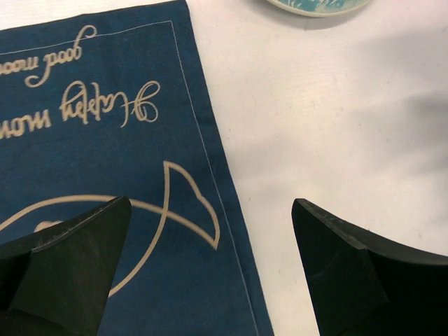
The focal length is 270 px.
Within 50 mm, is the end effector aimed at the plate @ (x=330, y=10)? no
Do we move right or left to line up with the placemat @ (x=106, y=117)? left
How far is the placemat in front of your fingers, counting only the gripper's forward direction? approximately 113 mm
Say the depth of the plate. approximately 265 mm
